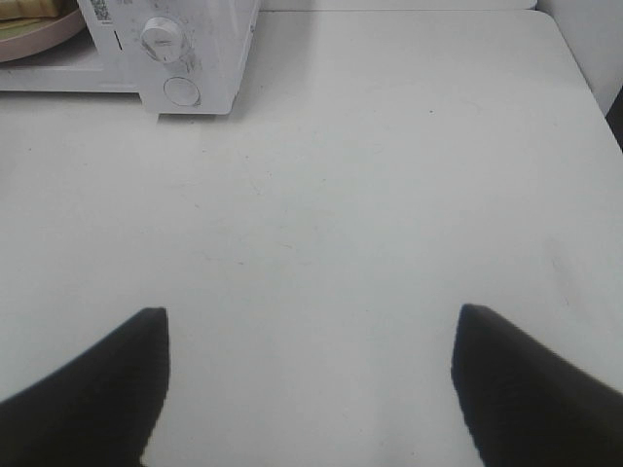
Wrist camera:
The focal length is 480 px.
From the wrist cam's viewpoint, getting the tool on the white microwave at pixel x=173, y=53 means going up.
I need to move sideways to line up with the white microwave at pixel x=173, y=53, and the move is 12 centimetres to the left.
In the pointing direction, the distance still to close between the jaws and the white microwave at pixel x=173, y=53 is 37 centimetres.
